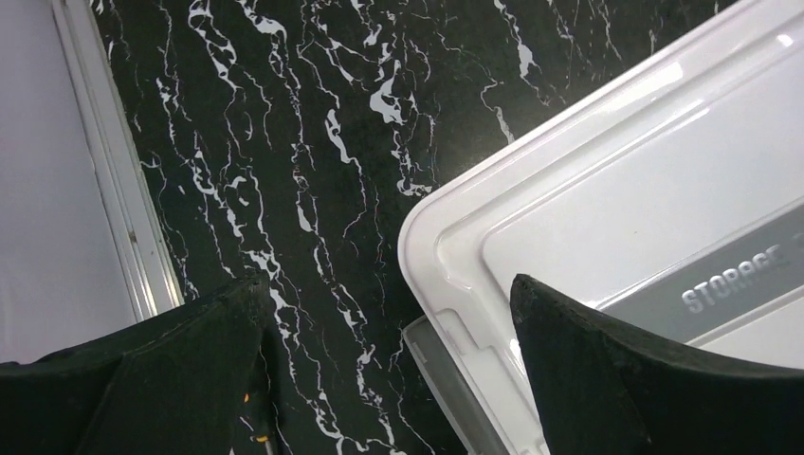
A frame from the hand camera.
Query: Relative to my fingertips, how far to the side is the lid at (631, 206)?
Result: Right by 11.5 centimetres
